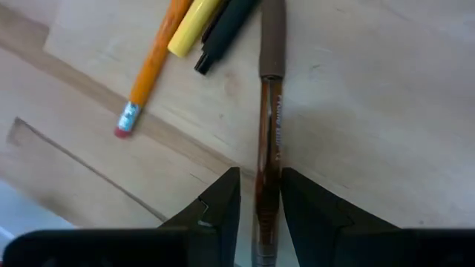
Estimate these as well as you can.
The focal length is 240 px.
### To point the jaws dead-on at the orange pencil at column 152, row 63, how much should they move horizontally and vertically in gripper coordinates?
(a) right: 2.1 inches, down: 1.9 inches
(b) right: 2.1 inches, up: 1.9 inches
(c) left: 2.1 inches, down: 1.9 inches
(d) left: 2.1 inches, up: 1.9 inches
(d)

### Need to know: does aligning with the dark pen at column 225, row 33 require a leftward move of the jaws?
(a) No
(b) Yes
(b)

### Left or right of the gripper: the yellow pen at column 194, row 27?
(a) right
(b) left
(b)

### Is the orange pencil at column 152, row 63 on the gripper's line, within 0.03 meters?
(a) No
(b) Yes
(a)

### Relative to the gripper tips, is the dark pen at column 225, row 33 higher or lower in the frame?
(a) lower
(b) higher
(b)

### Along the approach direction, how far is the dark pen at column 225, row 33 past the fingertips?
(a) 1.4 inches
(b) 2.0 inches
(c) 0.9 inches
(c)

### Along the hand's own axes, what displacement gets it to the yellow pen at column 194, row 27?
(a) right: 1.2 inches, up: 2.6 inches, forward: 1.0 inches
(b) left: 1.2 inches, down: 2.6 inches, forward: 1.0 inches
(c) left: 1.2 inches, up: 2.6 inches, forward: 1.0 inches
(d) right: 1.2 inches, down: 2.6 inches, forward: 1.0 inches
(c)

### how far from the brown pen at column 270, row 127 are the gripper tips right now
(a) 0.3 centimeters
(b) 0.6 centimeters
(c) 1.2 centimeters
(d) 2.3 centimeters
(d)

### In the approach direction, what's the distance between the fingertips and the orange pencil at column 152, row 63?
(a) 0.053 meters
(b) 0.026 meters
(b)

